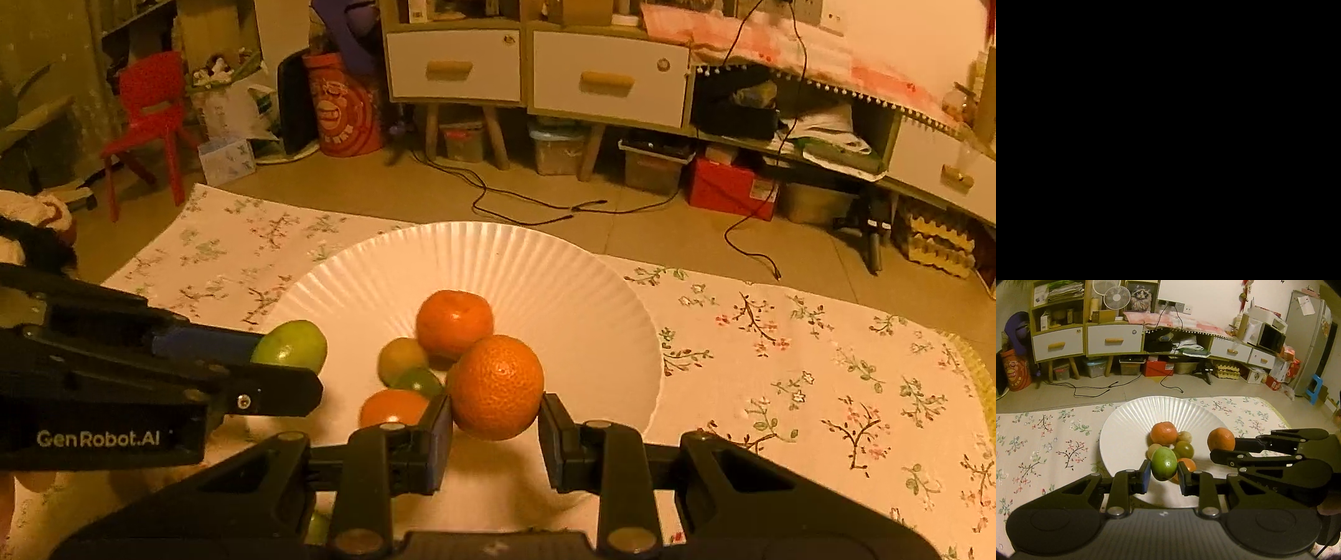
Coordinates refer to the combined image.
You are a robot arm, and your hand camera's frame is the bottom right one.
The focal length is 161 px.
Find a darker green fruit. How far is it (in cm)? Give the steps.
Pixel: (1185, 449)
Endpoints: (1174, 448), (1194, 450)
Span in the image = √((1194 - 1174)² + (450 - 448)²) = 20 px
Actual span ≈ 3.1 cm
Distance = focal length · actual span / span in the image = 161 · 3.1 / 20 = 25.0 cm
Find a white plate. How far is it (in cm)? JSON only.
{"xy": [1125, 418], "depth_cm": 25.6}
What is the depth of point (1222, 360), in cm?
123.9
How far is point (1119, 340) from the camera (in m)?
0.897
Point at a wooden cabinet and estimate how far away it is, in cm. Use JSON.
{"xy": [1086, 340], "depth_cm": 82.6}
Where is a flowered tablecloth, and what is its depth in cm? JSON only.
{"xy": [1045, 435], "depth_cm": 23.7}
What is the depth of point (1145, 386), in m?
1.062
